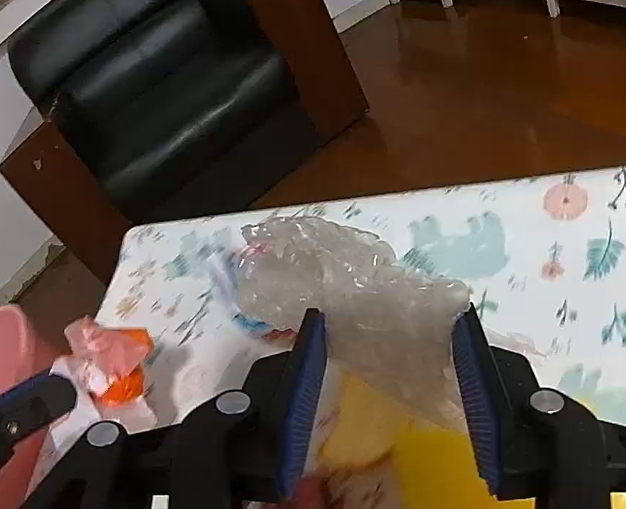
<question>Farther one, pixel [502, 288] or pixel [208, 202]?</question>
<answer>Pixel [208, 202].</answer>
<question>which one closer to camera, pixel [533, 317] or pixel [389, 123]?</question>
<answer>Going with pixel [533, 317].</answer>
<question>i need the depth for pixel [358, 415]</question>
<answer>Depth: 18.8 cm.</answer>
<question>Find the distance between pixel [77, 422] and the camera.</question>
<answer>It's 18.2 cm away.</answer>
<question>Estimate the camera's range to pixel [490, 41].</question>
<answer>Close to 127.5 cm.</answer>
